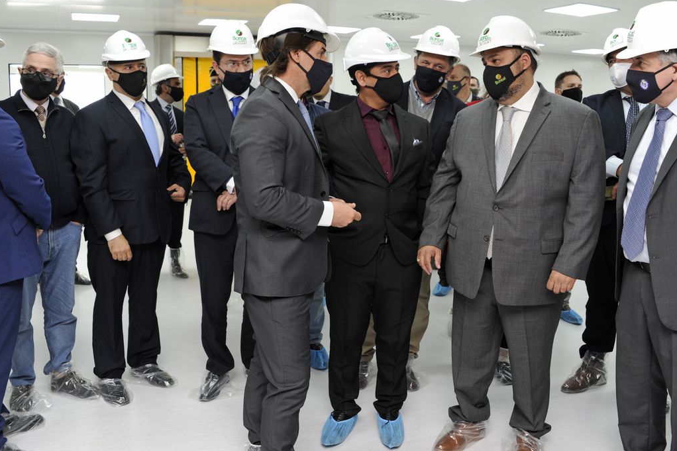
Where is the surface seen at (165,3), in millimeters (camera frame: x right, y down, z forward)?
(-2602, -3346, 9583)

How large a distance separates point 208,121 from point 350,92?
11.9m

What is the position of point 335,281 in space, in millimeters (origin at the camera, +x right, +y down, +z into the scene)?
(-13, 250, 2846)

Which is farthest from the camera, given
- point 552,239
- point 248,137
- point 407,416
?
point 407,416

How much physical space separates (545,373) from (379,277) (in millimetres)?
824

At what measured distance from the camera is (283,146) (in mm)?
2229

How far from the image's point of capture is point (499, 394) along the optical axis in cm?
348

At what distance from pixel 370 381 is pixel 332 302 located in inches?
36.8

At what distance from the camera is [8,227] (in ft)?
8.38

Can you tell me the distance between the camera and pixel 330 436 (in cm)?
289

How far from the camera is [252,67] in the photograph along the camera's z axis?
349cm

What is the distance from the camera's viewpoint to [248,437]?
8.87ft

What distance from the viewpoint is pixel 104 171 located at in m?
3.18

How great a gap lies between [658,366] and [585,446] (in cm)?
63

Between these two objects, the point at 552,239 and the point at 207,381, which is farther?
the point at 207,381

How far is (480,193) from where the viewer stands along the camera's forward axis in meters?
2.67

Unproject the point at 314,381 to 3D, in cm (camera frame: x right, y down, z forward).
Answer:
(-14, 90, 366)

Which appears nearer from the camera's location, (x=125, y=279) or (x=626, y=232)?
(x=626, y=232)

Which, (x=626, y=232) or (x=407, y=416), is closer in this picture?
(x=626, y=232)

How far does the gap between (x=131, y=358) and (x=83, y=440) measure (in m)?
0.72

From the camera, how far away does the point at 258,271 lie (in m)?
2.30

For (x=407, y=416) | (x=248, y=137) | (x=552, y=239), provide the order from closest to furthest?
1. (x=248, y=137)
2. (x=552, y=239)
3. (x=407, y=416)

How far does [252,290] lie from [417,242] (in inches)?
36.4
